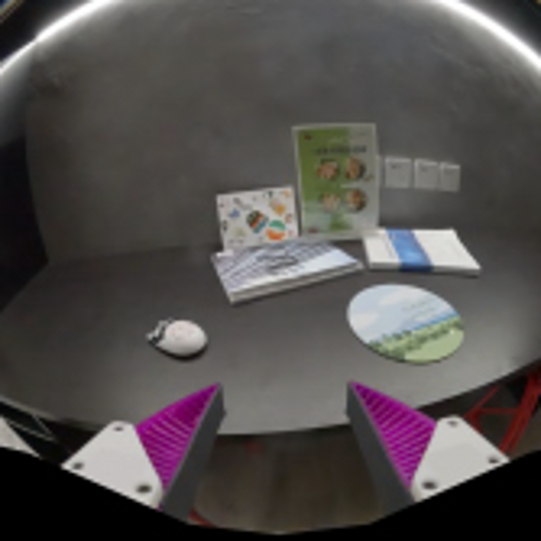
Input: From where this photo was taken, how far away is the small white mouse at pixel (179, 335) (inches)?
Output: 16.1 inches, roughly.
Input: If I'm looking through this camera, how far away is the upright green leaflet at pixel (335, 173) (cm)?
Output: 68.2 centimeters.
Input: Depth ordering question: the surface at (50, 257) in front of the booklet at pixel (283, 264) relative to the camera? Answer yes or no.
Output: No
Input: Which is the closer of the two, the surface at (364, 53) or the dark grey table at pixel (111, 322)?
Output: The dark grey table at pixel (111, 322) is in front.
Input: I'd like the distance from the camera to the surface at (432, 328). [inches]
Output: Somewhere near 16.4 inches.
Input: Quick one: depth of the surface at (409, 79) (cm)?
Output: Maybe 62.2 centimeters.
